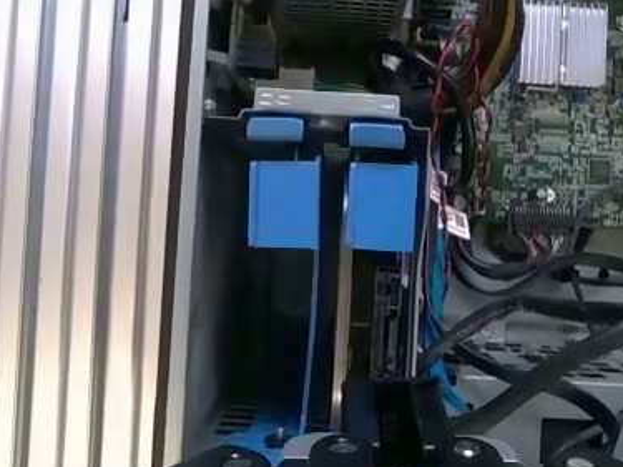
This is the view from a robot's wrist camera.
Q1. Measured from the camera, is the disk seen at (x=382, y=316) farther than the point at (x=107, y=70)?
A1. No.

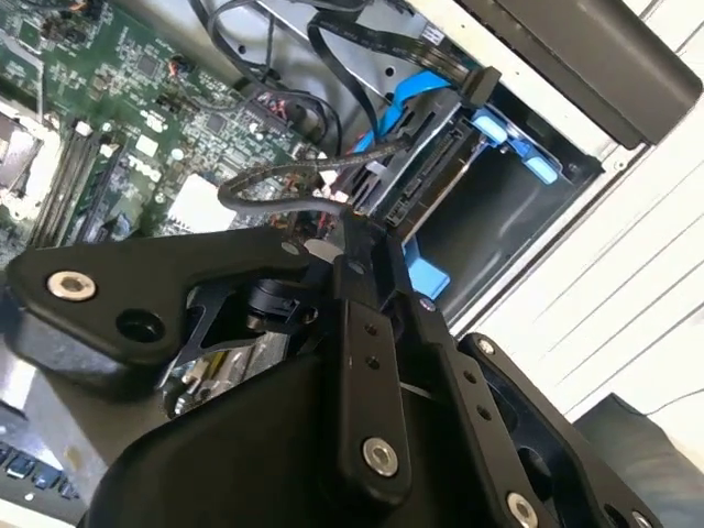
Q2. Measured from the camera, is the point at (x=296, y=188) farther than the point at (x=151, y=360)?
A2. Yes.

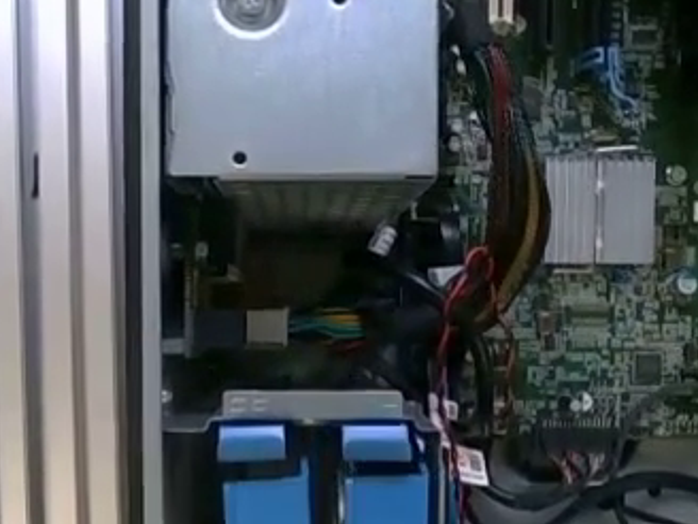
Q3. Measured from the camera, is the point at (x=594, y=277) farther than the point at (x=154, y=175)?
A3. Yes.

